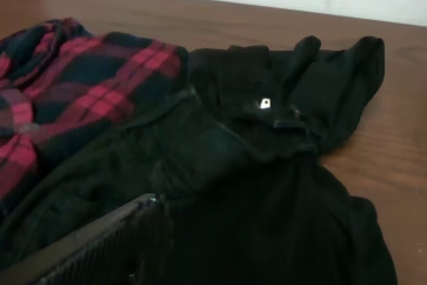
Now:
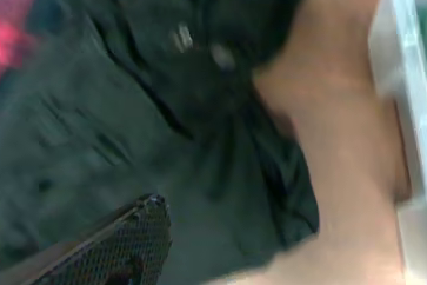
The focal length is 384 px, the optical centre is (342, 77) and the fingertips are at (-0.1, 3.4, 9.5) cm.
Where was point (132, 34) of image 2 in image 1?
[219, 99]
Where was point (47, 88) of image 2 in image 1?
[132, 125]
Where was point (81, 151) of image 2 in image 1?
[146, 169]
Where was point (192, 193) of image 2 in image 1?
[248, 229]
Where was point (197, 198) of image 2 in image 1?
[251, 233]
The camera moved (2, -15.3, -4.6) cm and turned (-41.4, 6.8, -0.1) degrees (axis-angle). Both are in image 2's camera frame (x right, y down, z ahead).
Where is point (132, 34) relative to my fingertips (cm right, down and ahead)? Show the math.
In image 1: (219, 99)
Lens distortion: small
Corrected for the turn = (219, 99) rotated by (41.4, -6.8, 0.1) degrees = (122, -234)
Shift in y = -234 − 34 = -268 px
Pixels from centre = -234 − 77 = -311 px
Depth = (focal length × move down − pixels from centre × move ahead) / shift = (384 × (-15.3) − (-311) × (-4.6)) / (-268) = (-5875.2 − 1430.6) / (-268) = -7305.8 / (-268) = 27.3 cm
Right of the camera ≈ -15.1 cm
Down from the camera ≈ -3.1 cm
From the fingertips = (right, down, depth) − fingertips = (-15.1, -3.1, 27.3) − (-0.1, 3.4, 9.5) = (-15.0, -6.5, 17.8) cm
Between the fingers? no
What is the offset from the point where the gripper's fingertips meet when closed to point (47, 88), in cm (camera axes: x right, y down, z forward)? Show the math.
In image 1: (132, 125)
Lens distortion: small
Corrected for the turn = (132, 125) rotated by (41.4, -6.8, 0.1) degrees = (13, -196)
Shift in y = -196 − 88 = -284 px
Pixels from centre = -196 − 77 = -273 px
Depth = (focal length × move down − pixels from centre × move ahead) / shift = (384 × (-15.3) − (-273) × (-4.6)) / (-284) = (-5875.2 − 1255.8) / (-284) = -7131 / (-284) = 25.1 cm
Right of the camera ≈ -19.6 cm
Down from the camera ≈ 0.7 cm
From the fingertips = (right, down, depth) − fingertips = (-19.6, 0.7, 25.1) − (-0.1, 3.4, 9.5) = (-19.5, -2.7, 15.6) cm
Between the fingers? no
